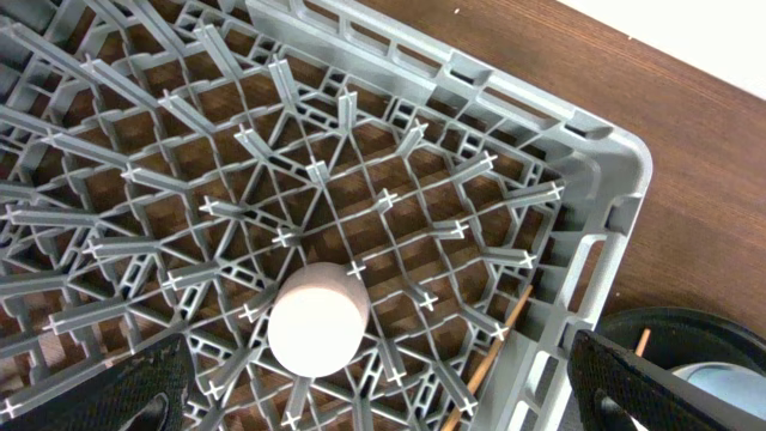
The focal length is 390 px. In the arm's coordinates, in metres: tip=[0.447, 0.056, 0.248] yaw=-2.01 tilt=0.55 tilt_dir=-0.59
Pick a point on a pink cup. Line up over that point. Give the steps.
Pink cup: pixel (318, 317)
Spot straight below the gripper: (357, 284)
Offset right in the picture ≈ -0.024 m
Offset up in the picture ≈ -0.017 m
Picture right, in the arm's axes = (cos(yaw), sin(yaw)) = (cos(-2.01), sin(-2.01)) = (-0.425, -0.905)
Picture up, in the arm's axes = (-sin(yaw), cos(yaw)) = (0.905, -0.425)
Move = offset right × picture right + offset up × picture up = -0.024 × (-0.425, -0.905) + (-0.017) × (0.905, -0.425) = (-0.005, 0.029) m
Goal = tip + move = (0.447, 0.056) + (-0.005, 0.029) = (0.442, 0.085) m
Length of the move = √((-0.005)² + 0.029²) = 0.029 m
Lined up before moving (within 0.02 m)? 0.029 ≥ 0.02, so no
